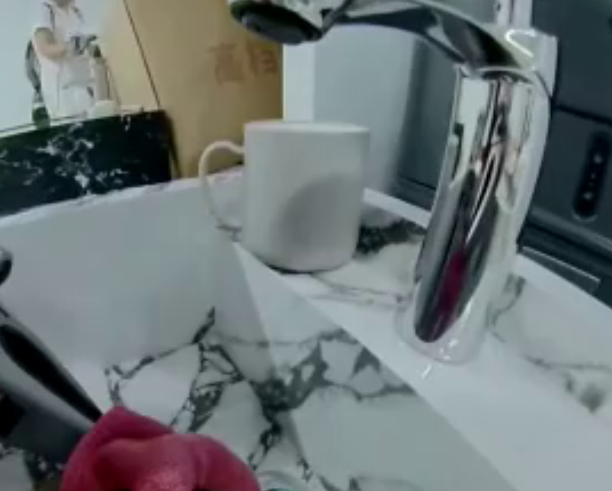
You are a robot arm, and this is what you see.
In this photo, of the surface at (x=471, y=405) and the surface at (x=345, y=129), the one closer to the camera is the surface at (x=471, y=405).
In camera coordinates, the white mug at pixel (x=309, y=195) has a depth of 22.2 centimetres.
From the look of it, the surface at (x=227, y=145) is 23.8 centimetres from the camera.
The surface at (x=250, y=302) sits 28.2 centimetres from the camera.
As the crow flies, the white mug at pixel (x=309, y=195) to the surface at (x=345, y=129) is 4.5 centimetres.
Looking through the camera, the surface at (x=42, y=448) is about 11.6 centimetres away.
